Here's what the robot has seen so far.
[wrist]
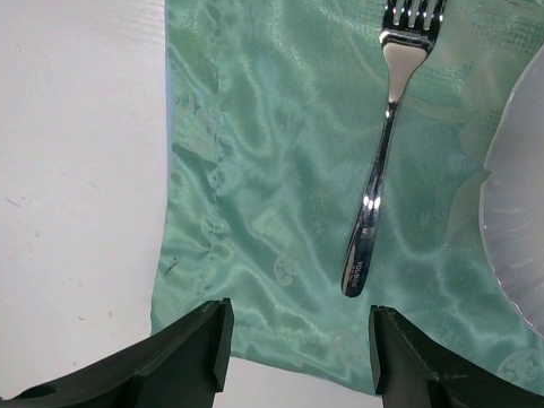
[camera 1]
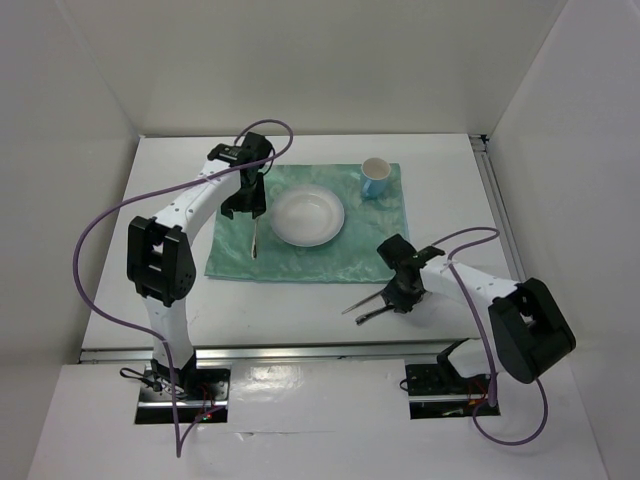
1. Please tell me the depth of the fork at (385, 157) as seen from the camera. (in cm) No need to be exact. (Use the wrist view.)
23
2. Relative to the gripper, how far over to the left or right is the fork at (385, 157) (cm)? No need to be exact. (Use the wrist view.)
4 right
